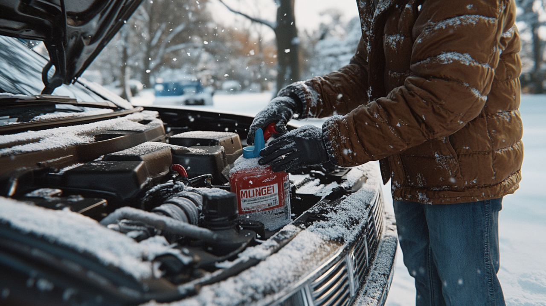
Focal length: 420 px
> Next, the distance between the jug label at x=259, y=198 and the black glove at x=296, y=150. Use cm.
16.8cm
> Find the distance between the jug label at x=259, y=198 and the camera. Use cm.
115.5cm
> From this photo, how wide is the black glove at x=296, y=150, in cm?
10.4cm
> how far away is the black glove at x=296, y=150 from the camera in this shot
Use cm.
115.9cm
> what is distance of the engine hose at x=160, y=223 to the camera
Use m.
0.912m
